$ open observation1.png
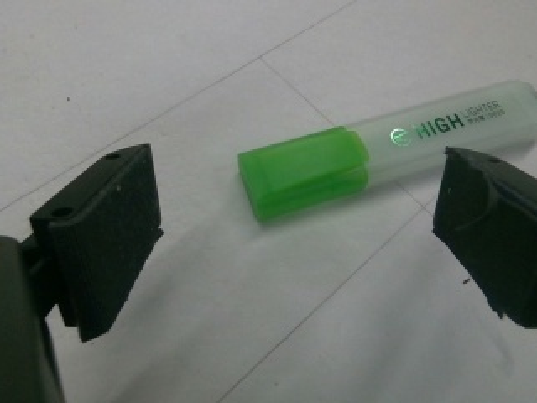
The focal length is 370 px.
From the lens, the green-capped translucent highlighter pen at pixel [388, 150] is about 126 millimetres away.
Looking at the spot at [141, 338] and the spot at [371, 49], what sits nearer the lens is the spot at [141, 338].
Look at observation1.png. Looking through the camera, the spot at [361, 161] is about 123 millimetres away.
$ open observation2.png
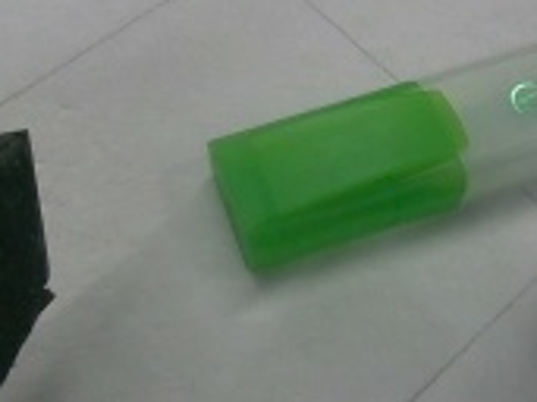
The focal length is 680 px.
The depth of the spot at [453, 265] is 123 millimetres.
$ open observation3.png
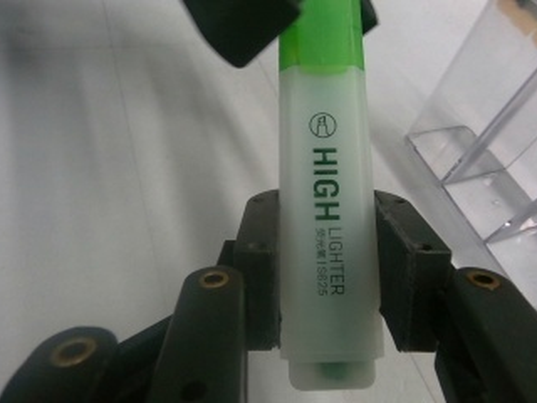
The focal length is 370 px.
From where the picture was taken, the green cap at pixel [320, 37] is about 88 millimetres away.
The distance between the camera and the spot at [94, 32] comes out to 247 millimetres.
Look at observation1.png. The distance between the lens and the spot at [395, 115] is 134 millimetres.
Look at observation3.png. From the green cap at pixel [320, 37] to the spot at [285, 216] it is 45 millimetres.
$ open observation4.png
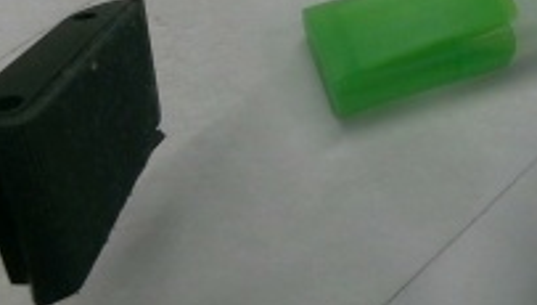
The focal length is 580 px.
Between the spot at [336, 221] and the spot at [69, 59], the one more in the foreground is the spot at [69, 59].
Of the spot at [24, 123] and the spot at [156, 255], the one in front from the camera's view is the spot at [24, 123].
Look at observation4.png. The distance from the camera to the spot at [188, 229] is 120 millimetres.
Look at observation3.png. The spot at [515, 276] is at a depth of 183 millimetres.
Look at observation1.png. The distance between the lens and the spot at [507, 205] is 72 millimetres.
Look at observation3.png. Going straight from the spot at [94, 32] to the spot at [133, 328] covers 200 millimetres.
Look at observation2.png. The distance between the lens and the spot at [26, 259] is 94 millimetres.
